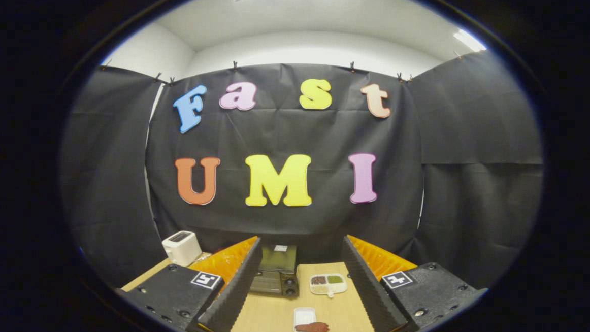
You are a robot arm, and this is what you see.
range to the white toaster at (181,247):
54.8 centimeters
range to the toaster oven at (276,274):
41.2 centimeters
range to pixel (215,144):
85.6 centimeters
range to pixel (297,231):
80.4 centimeters
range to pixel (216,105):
87.3 centimeters
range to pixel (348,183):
82.9 centimeters
